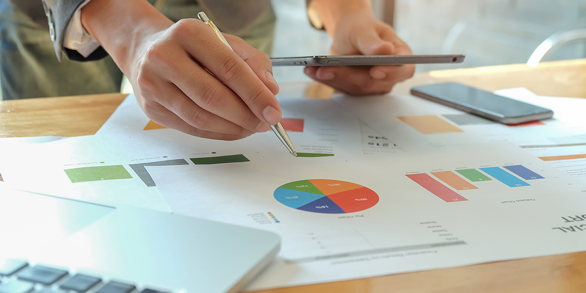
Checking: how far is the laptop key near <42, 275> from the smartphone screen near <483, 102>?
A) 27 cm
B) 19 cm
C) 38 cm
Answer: C) 38 cm
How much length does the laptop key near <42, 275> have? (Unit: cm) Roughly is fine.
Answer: 2 cm
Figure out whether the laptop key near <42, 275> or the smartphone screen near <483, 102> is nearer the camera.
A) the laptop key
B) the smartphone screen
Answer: A) the laptop key
